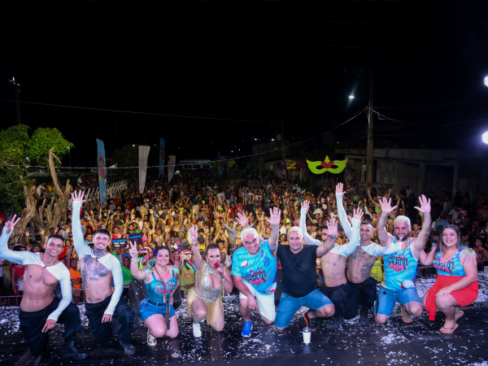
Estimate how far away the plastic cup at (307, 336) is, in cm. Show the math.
Edges: (306, 327), (306, 343)
Physical size ≈ 18.7 cm
Size in pixels = 343 − 327 = 16 px
Focal length ≈ 320 px
Depth = focal length × physical size ÷ size in pixels = 320 × 18.7 ÷ 16 = 374.0 cm
